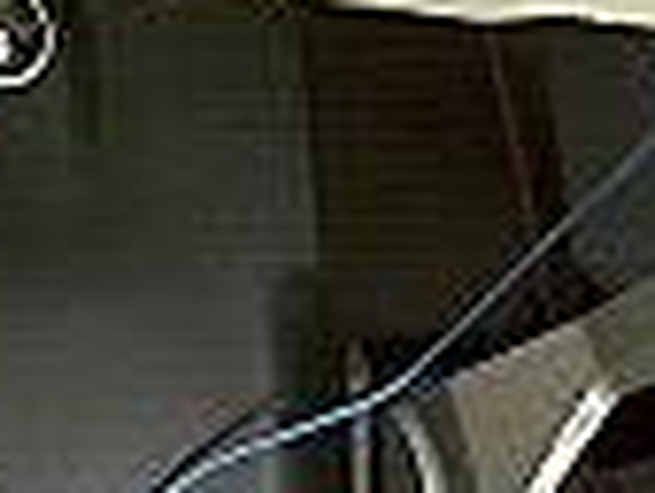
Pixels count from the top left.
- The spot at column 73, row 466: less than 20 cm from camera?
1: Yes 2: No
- 2
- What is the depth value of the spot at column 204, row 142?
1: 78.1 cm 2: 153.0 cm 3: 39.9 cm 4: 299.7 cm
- 3
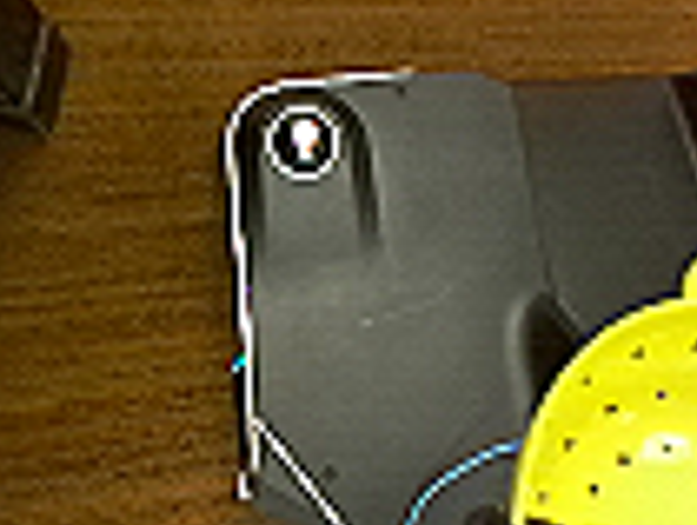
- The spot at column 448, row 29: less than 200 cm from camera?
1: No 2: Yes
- 2
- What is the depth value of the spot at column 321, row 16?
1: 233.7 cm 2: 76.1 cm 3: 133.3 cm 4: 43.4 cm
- 2
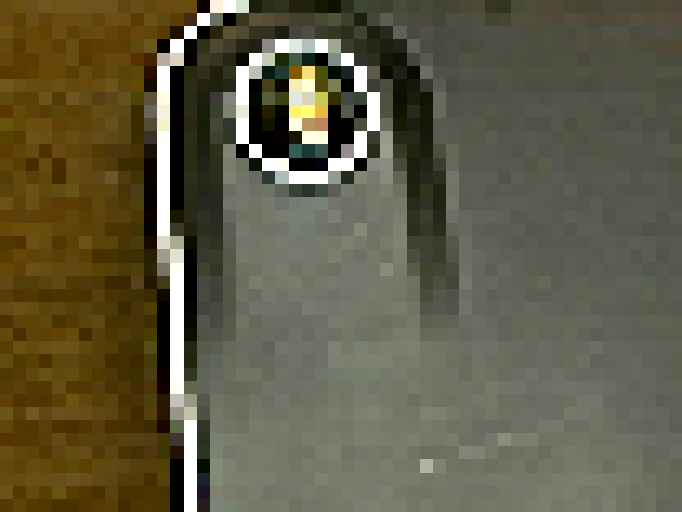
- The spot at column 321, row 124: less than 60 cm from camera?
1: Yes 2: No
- 1
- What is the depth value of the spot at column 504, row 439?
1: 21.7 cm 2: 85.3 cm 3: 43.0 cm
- 3
